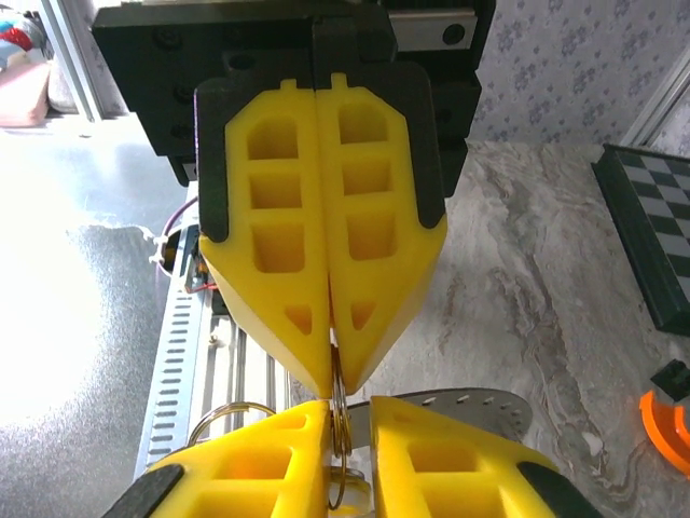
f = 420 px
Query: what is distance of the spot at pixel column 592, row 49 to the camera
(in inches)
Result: About 28.0 in.
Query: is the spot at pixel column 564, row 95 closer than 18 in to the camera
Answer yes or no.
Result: no
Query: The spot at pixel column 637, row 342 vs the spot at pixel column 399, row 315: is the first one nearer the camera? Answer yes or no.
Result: no
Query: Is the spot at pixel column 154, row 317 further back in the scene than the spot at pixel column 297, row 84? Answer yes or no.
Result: yes
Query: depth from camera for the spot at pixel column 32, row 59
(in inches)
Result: The spot at pixel column 32, row 59 sits about 29.1 in away.
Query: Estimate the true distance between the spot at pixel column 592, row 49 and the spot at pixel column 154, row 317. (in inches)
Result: Straight line: 31.5 in.
